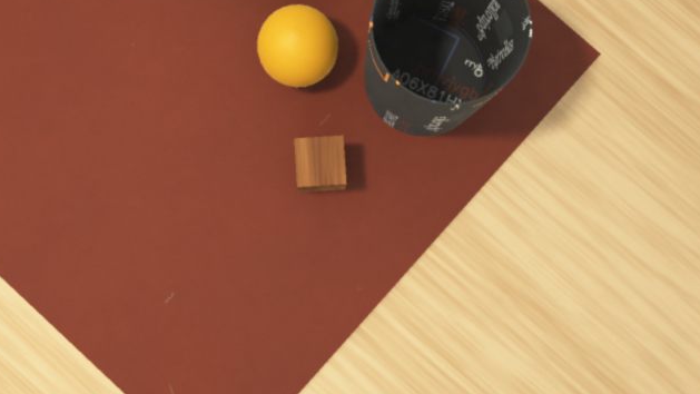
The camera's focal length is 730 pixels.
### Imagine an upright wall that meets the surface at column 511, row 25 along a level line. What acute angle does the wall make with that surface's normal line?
approximately 89 degrees

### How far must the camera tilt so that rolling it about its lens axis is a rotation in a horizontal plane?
approximately 6 degrees

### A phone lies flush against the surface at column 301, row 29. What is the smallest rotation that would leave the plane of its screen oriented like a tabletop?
approximately 9 degrees

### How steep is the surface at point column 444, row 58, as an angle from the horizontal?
approximately 0 degrees

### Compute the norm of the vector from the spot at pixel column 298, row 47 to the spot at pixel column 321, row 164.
approximately 3.1 inches

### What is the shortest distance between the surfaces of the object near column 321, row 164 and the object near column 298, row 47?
approximately 1.5 inches

